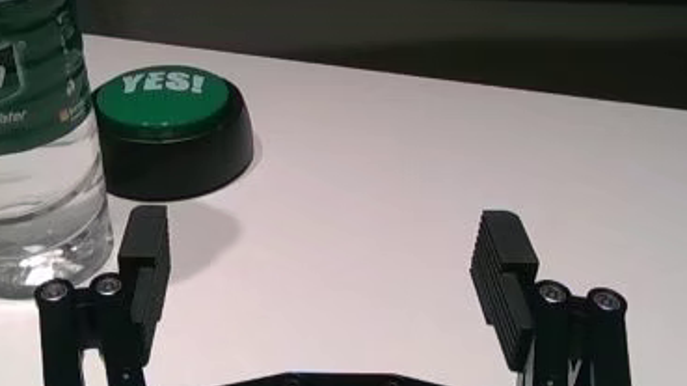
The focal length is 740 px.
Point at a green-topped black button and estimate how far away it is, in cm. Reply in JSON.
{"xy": [177, 135], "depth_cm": 34.0}
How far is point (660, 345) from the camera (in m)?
0.267
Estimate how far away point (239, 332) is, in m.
0.274
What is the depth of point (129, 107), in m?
0.348
